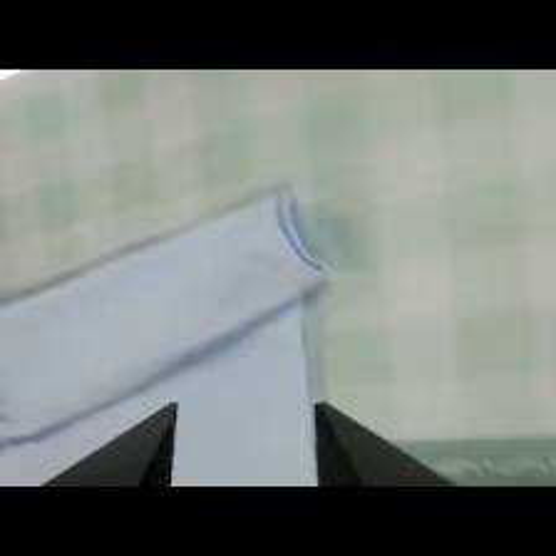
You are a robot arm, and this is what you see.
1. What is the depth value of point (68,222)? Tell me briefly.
It's about 18.6 inches away.
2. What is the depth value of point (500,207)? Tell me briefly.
It's about 13.0 inches away.
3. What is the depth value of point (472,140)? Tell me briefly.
It's about 13.0 inches away.
